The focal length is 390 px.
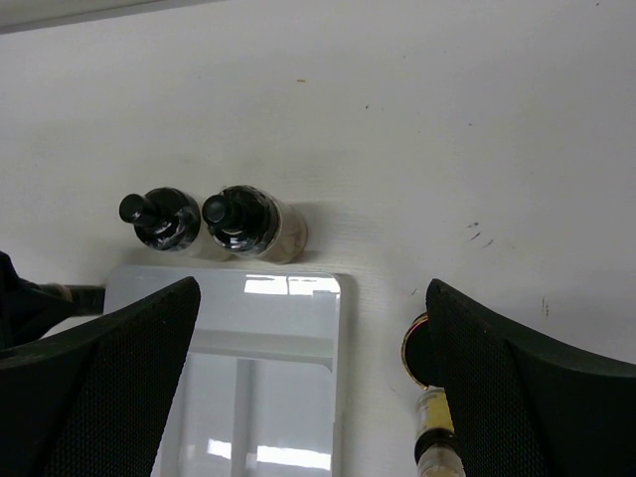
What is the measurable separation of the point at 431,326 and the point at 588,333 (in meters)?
0.287

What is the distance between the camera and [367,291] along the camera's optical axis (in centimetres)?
39.8

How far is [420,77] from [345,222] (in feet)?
0.574

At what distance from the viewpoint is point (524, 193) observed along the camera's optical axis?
14.66 inches

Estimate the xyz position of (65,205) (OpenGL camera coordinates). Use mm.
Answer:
(-352, 41, -518)

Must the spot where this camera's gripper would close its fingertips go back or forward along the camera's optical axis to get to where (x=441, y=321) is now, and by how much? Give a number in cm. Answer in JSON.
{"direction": "back", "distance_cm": 2.2}

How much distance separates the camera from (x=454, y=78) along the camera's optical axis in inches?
15.97

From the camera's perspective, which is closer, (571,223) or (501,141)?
(571,223)

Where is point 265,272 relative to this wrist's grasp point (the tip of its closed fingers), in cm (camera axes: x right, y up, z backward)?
(-6.1, -2.1, -27.6)

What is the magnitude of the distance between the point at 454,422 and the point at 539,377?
0.178 ft

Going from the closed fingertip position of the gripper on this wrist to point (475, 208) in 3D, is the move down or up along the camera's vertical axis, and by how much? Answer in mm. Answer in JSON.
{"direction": "up", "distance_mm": 46}

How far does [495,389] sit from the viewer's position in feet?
0.285

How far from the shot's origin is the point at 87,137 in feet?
1.719

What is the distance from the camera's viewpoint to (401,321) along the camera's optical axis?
0.385m

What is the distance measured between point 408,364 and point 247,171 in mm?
310

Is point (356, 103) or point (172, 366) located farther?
point (356, 103)

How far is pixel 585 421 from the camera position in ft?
0.186

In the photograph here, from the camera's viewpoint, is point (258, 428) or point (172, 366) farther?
point (258, 428)

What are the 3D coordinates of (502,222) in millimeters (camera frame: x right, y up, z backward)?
(169, 13, -374)

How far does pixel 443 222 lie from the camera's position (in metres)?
0.388

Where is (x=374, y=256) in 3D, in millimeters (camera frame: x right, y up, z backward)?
(48, -22, -401)

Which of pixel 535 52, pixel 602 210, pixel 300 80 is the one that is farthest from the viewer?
pixel 300 80

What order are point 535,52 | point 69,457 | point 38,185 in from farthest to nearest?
point 38,185
point 535,52
point 69,457

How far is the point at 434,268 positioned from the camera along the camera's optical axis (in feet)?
1.259

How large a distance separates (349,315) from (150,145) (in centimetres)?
33.0

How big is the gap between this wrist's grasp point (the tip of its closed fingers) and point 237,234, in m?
0.181

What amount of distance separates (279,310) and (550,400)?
36.6 centimetres
